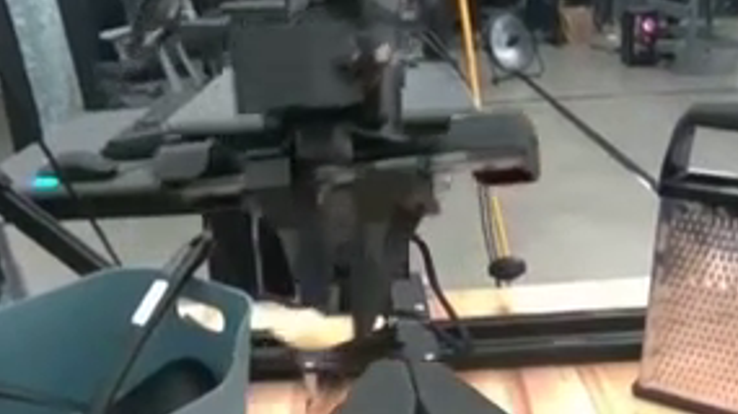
Tell me if the spot at pixel (x=185, y=280) is nearer to the camera than 40 centimetres. (yes/no) No.
Please report how much more distance separates the camera from the spot at pixel (x=568, y=301) than from the spot at pixel (x=550, y=389). Tell me briefly. 15.8 centimetres farther.
How far into the scene is the spot at pixel (x=60, y=402), counting from the camera? Answer in a sentence. Its depth is about 61.8 centimetres.
Can you see whether the spot at pixel (x=586, y=24) or the spot at pixel (x=218, y=384) is farther from the camera? Answer in a sentence. I think the spot at pixel (x=586, y=24).
How far back from the lens is the spot at pixel (x=697, y=174)? Answer in a sentence. The camera is 66.7 centimetres from the spot at pixel (x=697, y=174).
What's the as-the-crow-flies distance from the spot at pixel (x=185, y=280) to the spot at pixel (x=586, y=24)? Tell me briefly. About 633.6 centimetres.
